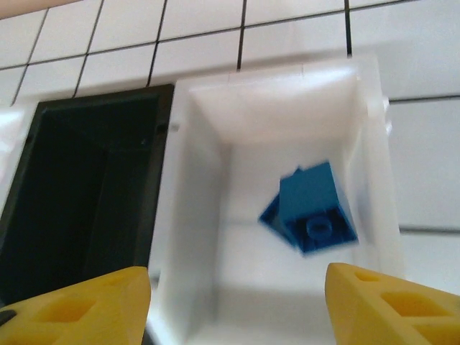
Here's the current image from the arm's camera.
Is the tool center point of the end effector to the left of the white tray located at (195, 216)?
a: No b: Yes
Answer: a
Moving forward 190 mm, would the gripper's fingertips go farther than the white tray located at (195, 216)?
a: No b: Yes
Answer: b
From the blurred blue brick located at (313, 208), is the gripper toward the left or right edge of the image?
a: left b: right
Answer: a
